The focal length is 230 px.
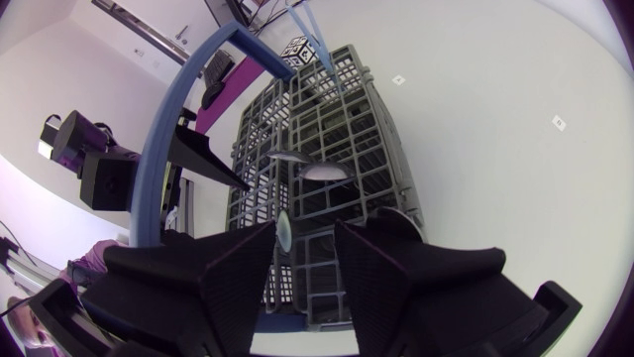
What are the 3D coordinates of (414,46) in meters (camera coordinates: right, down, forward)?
(0.171, -0.194, 0.295)

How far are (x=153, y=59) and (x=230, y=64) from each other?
211.5cm

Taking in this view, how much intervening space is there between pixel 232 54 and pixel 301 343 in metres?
1.102

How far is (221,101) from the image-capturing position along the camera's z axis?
2.233 ft

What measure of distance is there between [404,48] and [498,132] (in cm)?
20.9

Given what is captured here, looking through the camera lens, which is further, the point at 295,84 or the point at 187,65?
the point at 295,84

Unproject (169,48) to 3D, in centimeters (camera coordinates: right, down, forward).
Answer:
(-165.0, -142.3, 204.7)

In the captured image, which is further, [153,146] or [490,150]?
[490,150]

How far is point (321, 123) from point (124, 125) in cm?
220.8

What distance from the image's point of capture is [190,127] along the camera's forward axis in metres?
0.798

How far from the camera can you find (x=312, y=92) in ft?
0.708

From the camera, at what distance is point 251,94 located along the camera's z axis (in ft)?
1.827

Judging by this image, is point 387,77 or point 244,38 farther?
point 387,77

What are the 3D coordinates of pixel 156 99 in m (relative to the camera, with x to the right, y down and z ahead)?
(-1.703, -0.757, 2.029)

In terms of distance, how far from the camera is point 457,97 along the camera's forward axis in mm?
223

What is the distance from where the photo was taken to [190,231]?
0.445 metres

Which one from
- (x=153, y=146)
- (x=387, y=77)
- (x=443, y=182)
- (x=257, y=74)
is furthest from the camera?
(x=257, y=74)

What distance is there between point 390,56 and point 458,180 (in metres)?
0.233

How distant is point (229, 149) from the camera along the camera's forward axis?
1.631ft

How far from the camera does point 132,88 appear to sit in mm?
1776

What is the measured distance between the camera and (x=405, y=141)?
24.7 centimetres

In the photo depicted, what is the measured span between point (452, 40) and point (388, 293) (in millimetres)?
363

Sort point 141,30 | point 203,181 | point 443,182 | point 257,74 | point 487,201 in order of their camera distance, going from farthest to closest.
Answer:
point 141,30 > point 257,74 > point 203,181 > point 443,182 > point 487,201
